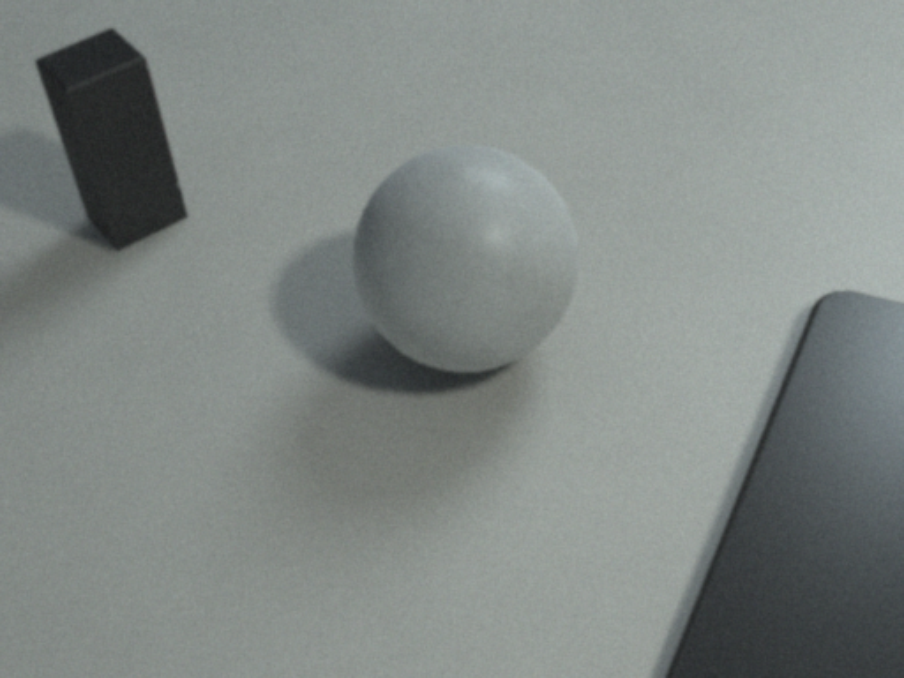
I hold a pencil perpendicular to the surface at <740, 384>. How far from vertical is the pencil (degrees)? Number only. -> 0
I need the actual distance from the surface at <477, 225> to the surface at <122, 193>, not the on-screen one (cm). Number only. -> 12.1
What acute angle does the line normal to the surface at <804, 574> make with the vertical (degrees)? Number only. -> 0
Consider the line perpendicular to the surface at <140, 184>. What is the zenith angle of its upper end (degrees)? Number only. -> 90
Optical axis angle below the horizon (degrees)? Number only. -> 46
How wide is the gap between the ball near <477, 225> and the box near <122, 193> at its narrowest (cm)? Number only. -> 7.1
